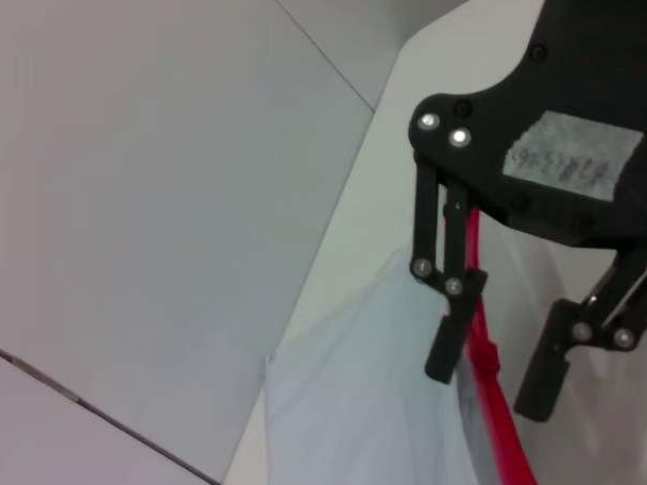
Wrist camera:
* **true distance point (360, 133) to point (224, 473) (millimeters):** 331
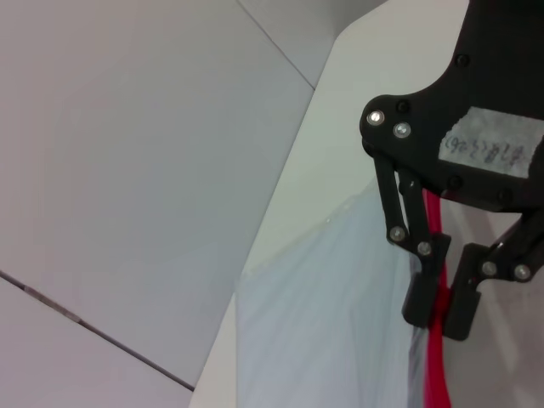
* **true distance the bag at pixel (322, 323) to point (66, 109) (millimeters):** 247
